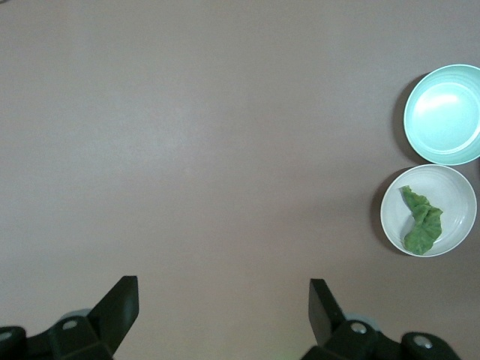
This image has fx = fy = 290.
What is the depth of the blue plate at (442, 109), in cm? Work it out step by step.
Actual span ≈ 19.2 cm
Edge pixels: (442, 67), (442, 163)
Span in the image = 163 - 67 = 96 px
Distance from the camera = focal length * actual span / span in the image = 290 * 19.2 / 96 = 58.0 cm
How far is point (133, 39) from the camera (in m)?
0.595
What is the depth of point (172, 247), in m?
0.648
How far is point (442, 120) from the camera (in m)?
0.598
